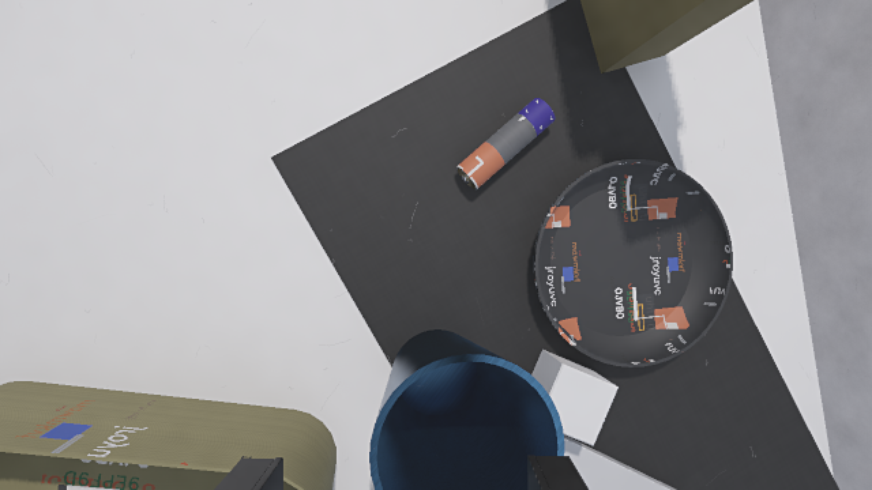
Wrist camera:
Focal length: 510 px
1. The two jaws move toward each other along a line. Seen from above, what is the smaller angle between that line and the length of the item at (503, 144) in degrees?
41
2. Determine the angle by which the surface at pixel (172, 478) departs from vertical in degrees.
90
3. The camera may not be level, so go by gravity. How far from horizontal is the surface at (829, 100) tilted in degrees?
90
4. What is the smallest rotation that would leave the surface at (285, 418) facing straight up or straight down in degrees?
90
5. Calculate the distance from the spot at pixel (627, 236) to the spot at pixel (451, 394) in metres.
0.150
